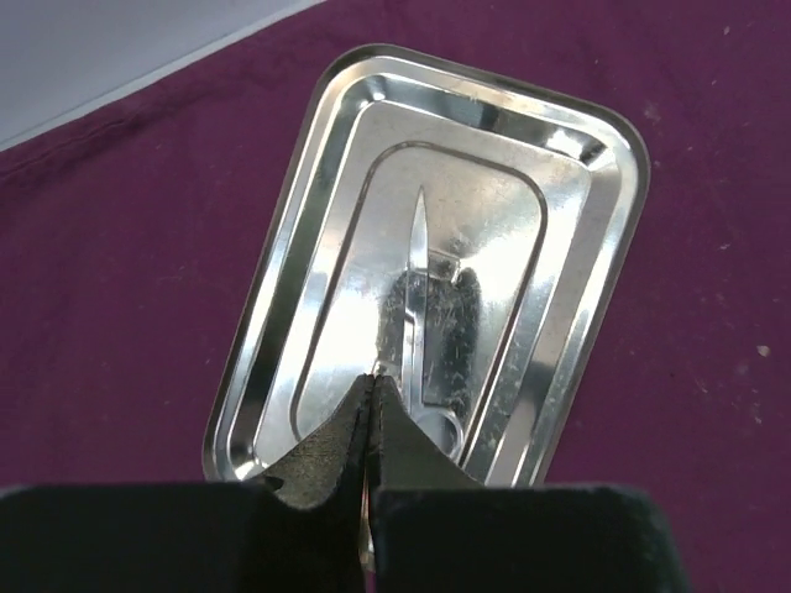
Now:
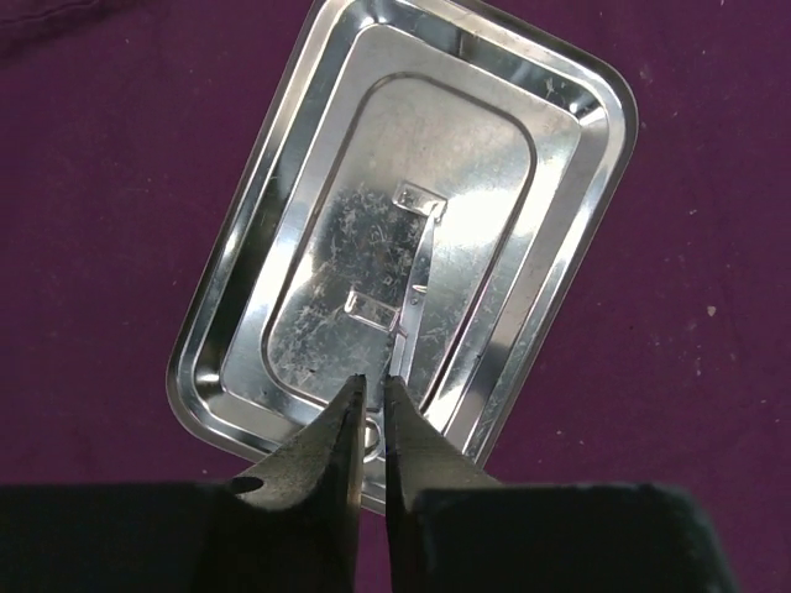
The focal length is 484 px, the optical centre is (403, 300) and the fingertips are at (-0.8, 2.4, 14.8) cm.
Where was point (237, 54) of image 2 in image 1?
[251, 146]
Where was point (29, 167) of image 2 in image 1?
[80, 267]
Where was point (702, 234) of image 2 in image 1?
[740, 268]
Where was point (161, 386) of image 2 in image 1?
[198, 462]
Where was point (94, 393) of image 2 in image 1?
[140, 471]
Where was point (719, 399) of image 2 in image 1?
[789, 450]
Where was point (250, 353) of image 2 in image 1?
[280, 426]
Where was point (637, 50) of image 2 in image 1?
[638, 91]
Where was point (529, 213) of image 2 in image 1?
[546, 264]
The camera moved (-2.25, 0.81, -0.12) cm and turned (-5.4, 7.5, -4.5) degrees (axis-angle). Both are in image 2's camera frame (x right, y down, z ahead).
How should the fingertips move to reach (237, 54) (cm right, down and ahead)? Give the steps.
In image 1: (251, 146)
Lens distortion: small
With the camera's turn undone = (251, 146) rotated by (5.4, -7.5, 4.5) degrees = (186, 69)
Shift in x = 186 - 237 = -51 px
Pixels from centre = 186 - 403 = -217 px
Depth = (focal length * move right - pixels from centre * move ahead) / shift = (484 * (-2.25) - (-217) * (-0.12)) / (-51) = (-1089 - 26.04) / (-51) = -1115.04 / (-51) = 21.9 cm
Right of the camera = (x - centre x) * depth / focal length = (237 - 403) * 21.9 / 484 = -7.5 cm
Down from the camera = (y - centre y) * depth / focal length = (54 - 300) * 21.9 / 484 = -11.1 cm
Offset = (right, down, depth) - fingertips = (-7.5, -11.1, 21.9) - (-0.8, 2.4, 14.8) = (-6.7, -13.5, 7.1) cm
Would the fingertips close on that exact spot? no
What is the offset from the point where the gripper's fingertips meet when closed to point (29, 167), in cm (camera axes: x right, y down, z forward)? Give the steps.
In image 1: (80, 267)
Lens distortion: small
With the camera's turn undone = (80, 267) rotated by (5.4, -7.5, 4.5) degrees = (-21, 184)
Shift in x = -21 - 29 = -50 px
Pixels from centre = -21 - 403 = -424 px
Depth = (focal length * move right - pixels from centre * move ahead) / shift = (484 * (-2.25) - (-424) * (-0.12)) / (-50) = (-1089 - 50.88) / (-50) = -1139.88 / (-50) = 22.8 cm
Right of the camera ~ -17.9 cm
Down from the camera ~ -6.4 cm
Offset = (right, down, depth) - fingertips = (-17.9, -6.4, 22.8) - (-0.8, 2.4, 14.8) = (-17.1, -8.8, 8.0) cm
Would the fingertips close on that exact spot? no
